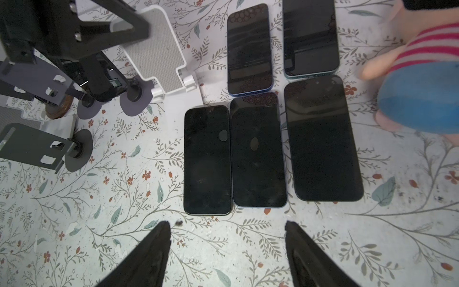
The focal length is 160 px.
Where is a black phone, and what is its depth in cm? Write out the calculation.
Position in the image: (208, 199)
Opposite edges: (204, 107), (208, 214)
Span in the image = √((208 − 204)² + (214 − 107)²) = 107 px
Real span ≈ 15.1 cm
Depth = focal length × real span / span in the image = 160 × 15.1 / 107 = 22.6 cm
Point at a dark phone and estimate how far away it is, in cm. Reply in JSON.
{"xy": [311, 54], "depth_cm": 22.6}
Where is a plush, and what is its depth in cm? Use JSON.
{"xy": [418, 95], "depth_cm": 13.9}
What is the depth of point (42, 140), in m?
0.272
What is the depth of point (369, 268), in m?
0.166
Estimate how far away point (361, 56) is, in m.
0.213
